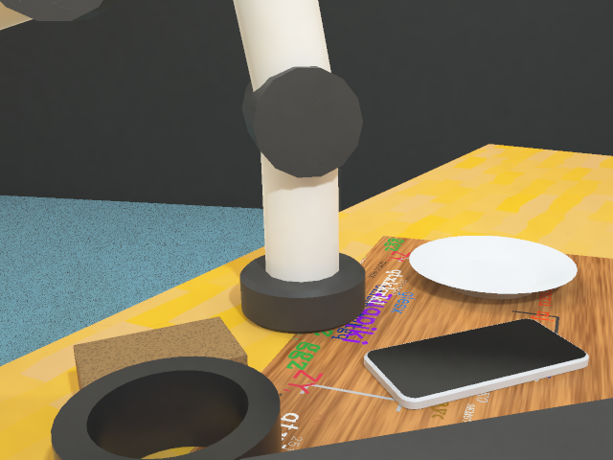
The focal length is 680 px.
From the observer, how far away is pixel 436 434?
0.256 meters

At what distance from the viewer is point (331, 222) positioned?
0.514 metres

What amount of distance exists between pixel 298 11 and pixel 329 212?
14.5 centimetres

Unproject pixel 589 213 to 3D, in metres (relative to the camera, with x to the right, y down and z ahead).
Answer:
(0.334, -0.020, 0.790)

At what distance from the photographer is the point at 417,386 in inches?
16.53

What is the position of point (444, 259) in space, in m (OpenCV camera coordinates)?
(0.130, 0.027, 0.632)

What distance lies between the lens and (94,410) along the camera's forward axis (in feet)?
1.110

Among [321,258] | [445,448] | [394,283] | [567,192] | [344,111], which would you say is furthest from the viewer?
[567,192]

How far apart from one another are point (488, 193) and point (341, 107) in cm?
47.0

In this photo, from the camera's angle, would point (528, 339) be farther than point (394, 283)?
No

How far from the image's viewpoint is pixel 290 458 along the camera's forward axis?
246 mm

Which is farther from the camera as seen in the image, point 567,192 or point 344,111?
point 567,192

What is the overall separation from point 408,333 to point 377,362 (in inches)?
2.53

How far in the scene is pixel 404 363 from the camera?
448 mm

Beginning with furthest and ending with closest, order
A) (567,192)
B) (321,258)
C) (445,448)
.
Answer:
(567,192) → (321,258) → (445,448)

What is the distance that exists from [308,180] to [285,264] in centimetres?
6.8

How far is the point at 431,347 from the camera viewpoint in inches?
18.42

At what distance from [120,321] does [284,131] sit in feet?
0.674

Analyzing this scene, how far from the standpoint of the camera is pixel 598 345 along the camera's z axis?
48.0cm

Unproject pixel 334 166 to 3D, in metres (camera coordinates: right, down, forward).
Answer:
(0.020, -0.045, 0.481)

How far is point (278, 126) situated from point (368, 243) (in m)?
0.267

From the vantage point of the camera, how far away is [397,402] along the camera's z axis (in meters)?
0.418
